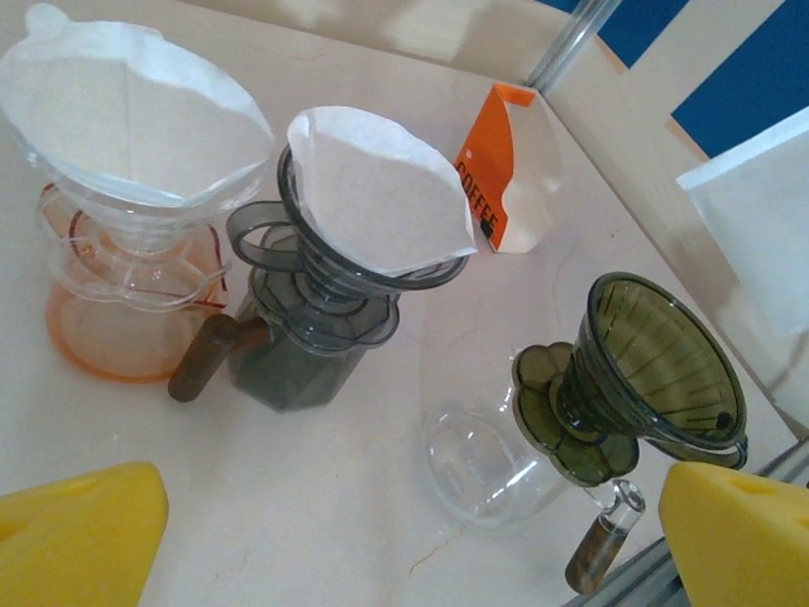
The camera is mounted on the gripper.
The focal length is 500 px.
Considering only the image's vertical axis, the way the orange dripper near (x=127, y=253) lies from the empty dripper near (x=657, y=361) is up.
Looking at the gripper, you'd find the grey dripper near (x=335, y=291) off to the left in this shot.
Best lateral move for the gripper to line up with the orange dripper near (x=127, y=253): left.
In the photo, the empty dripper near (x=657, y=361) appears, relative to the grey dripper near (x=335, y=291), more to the right.
